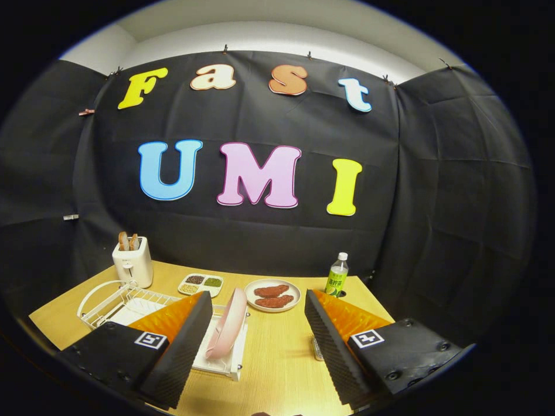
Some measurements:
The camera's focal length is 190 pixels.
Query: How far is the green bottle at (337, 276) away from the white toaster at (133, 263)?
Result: 66.7 centimetres.
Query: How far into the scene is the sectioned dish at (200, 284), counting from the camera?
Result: 59.8 centimetres.
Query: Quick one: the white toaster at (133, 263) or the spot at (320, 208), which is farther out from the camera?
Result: The spot at (320, 208).
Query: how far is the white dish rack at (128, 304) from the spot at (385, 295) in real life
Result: 122.3 centimetres.
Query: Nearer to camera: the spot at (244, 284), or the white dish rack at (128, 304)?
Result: The white dish rack at (128, 304).
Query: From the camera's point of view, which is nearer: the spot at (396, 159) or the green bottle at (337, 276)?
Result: The green bottle at (337, 276).
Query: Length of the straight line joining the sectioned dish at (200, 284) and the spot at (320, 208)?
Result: 62.1 centimetres.
